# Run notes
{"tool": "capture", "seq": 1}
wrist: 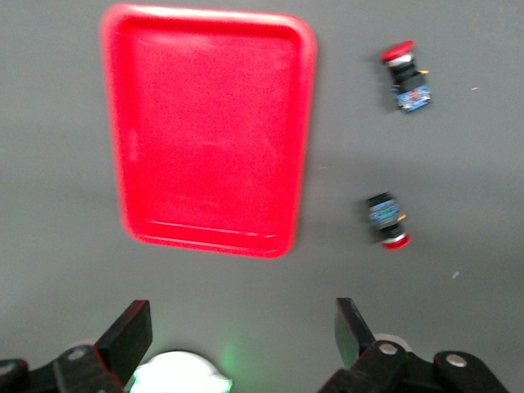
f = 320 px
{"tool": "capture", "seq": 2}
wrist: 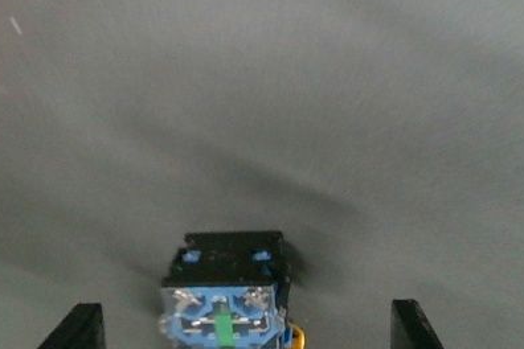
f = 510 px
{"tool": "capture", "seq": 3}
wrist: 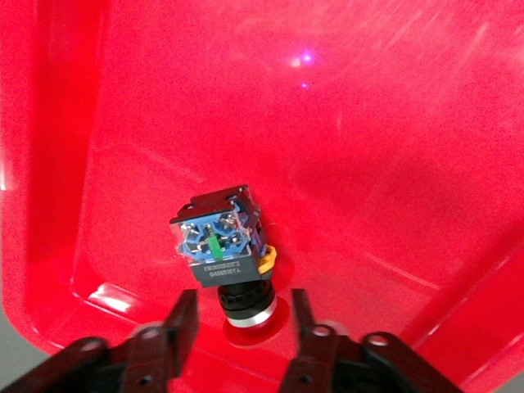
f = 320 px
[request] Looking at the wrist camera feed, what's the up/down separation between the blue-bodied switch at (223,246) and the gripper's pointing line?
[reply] 4.5 cm up
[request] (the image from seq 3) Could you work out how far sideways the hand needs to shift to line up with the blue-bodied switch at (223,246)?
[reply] 0.7 cm left
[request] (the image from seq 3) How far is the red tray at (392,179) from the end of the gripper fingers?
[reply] 10.2 cm
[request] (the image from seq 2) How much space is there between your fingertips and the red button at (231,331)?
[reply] 2.9 cm
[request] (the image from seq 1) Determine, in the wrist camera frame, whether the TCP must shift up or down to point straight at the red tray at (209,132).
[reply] Up
